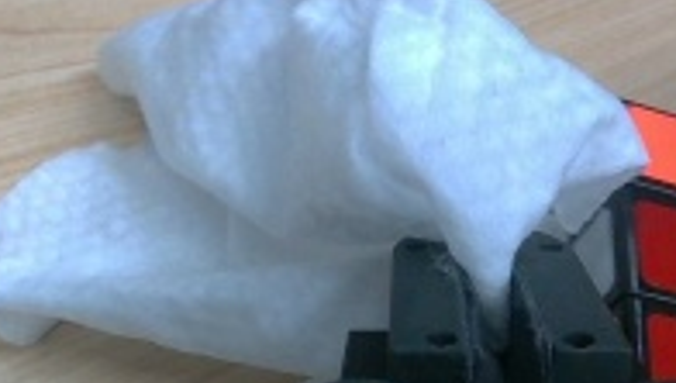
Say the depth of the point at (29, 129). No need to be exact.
16 centimeters
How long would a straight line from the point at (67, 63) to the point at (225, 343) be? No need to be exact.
9 centimeters
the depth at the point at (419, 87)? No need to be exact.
9 centimeters
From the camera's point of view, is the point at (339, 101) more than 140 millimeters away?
No
